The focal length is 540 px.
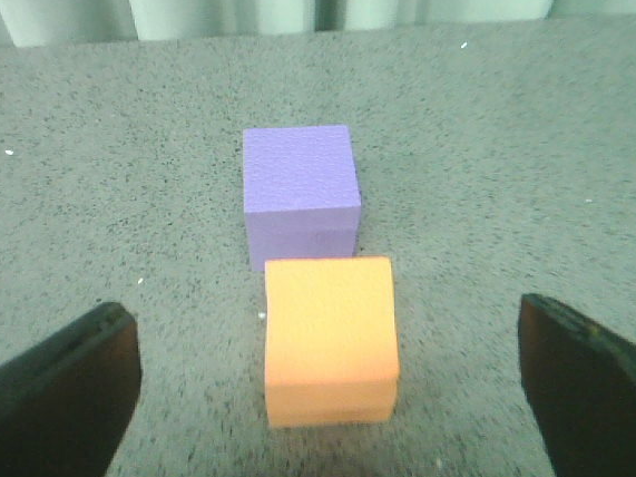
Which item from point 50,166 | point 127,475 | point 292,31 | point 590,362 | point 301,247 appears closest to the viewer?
point 590,362

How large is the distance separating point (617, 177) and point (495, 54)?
145 millimetres

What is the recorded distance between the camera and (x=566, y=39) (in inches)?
18.09

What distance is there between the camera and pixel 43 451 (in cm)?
7.4

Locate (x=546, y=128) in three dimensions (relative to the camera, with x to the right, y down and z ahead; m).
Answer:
(0.168, -0.081, 0.398)

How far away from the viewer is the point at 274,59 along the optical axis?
1.426ft

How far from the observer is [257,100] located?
0.41m

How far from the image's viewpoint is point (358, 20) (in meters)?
0.46

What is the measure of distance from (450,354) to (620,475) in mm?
227

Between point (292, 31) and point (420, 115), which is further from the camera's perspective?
point (292, 31)

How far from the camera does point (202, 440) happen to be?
0.886ft

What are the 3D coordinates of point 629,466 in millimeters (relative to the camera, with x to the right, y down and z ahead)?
(41, 30, 73)

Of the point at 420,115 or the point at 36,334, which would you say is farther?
the point at 420,115

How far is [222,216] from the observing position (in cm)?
34.5

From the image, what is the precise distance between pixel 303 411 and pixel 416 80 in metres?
0.28

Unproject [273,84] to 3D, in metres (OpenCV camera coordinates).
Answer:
(-0.034, -0.119, 0.417)

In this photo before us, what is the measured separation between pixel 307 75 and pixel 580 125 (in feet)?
0.68

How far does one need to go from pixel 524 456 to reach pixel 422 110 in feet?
0.80

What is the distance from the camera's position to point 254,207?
0.28 metres

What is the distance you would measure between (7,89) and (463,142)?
1.107 feet

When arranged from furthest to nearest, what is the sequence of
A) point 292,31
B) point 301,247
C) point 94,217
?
point 292,31
point 94,217
point 301,247

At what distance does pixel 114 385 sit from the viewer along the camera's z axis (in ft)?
0.29

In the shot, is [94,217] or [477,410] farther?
[94,217]
